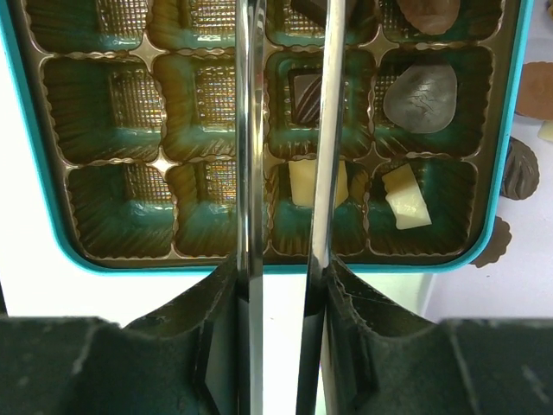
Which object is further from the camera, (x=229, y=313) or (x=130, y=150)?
(x=130, y=150)

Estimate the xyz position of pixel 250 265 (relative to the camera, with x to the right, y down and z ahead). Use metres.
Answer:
(-0.007, 0.017, 0.107)

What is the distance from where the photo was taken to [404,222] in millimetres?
172

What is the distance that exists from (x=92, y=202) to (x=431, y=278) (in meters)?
0.188

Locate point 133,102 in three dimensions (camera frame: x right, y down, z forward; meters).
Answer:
(-0.072, -0.053, 0.191)

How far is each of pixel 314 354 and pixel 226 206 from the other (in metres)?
0.113

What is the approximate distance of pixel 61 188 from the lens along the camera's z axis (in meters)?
0.158

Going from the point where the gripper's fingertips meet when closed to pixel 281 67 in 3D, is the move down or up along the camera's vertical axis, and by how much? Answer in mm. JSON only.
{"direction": "up", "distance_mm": 82}

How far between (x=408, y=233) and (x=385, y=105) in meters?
0.059

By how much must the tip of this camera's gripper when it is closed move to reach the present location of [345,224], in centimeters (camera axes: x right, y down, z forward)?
(3.0, -0.9, 2.6)

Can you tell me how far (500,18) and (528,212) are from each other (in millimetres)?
117

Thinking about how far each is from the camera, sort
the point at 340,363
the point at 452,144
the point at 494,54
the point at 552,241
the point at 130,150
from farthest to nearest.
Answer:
the point at 552,241
the point at 130,150
the point at 452,144
the point at 494,54
the point at 340,363

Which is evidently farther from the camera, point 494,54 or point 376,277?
point 376,277

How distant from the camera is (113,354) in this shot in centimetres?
4.0

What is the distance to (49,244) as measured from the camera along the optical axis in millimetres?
227

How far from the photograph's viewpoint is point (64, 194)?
159 millimetres

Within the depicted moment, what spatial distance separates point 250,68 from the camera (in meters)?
0.094

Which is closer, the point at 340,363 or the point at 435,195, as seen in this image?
the point at 340,363

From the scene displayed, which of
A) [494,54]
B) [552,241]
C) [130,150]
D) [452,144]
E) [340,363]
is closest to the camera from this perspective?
[340,363]

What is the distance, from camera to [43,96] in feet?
0.478

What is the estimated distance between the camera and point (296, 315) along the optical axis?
235 millimetres

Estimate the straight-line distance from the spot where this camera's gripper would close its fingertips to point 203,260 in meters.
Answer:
0.038

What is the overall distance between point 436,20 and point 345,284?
0.123 m

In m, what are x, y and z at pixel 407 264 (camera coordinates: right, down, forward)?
(0.056, 0.025, 0.158)

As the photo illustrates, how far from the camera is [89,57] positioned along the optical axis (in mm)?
148

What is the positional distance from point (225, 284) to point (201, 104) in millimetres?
117

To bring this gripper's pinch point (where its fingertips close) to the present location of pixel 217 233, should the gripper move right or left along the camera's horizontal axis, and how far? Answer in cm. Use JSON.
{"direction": "left", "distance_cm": 3.1}
